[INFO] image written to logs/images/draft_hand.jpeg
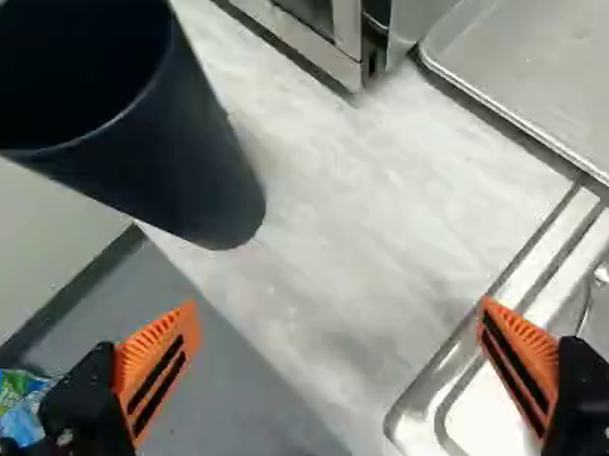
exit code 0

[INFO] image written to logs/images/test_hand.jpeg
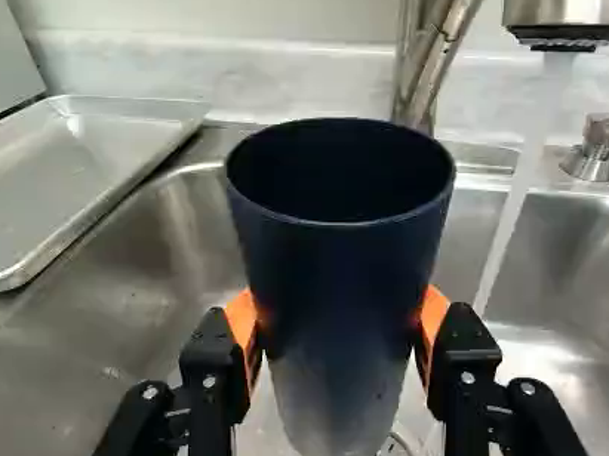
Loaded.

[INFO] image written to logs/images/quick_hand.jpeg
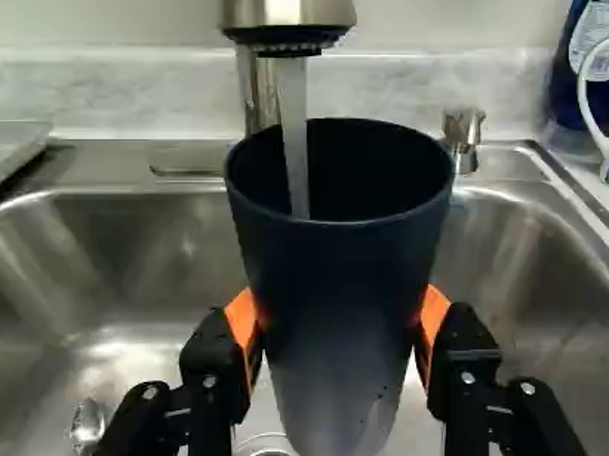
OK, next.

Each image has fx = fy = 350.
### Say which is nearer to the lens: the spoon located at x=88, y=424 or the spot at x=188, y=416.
The spot at x=188, y=416.

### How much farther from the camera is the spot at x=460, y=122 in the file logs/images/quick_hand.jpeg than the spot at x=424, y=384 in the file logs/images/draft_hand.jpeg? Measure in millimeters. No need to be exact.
100 millimetres.

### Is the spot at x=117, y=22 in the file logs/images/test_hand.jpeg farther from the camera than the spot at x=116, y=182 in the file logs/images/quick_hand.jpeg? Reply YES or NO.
YES.

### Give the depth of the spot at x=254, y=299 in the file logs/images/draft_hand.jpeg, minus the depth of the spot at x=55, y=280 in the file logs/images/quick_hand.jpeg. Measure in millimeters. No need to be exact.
-100 millimetres.

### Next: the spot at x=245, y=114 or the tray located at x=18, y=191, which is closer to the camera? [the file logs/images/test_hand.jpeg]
The tray located at x=18, y=191.

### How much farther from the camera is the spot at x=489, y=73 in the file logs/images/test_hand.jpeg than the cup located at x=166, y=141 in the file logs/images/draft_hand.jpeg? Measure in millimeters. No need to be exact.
231 millimetres.

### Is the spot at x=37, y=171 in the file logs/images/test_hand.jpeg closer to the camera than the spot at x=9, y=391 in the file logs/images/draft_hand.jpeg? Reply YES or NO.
YES.

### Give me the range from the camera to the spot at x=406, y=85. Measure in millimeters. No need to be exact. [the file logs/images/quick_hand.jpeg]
Around 383 millimetres.

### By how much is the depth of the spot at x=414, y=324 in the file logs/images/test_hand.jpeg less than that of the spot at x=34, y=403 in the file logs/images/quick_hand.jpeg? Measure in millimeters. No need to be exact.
231 millimetres.

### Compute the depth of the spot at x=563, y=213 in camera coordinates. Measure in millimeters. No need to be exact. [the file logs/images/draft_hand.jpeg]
Around 233 millimetres.

